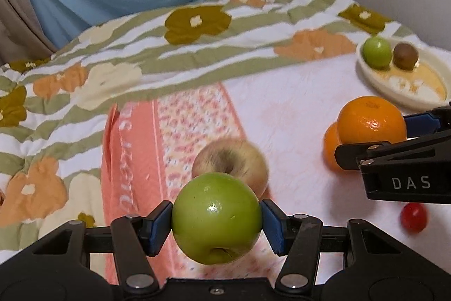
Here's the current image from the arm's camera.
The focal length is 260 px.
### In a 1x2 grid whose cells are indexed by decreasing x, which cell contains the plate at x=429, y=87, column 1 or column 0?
Column 0

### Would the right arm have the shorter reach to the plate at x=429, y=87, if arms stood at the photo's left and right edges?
Yes

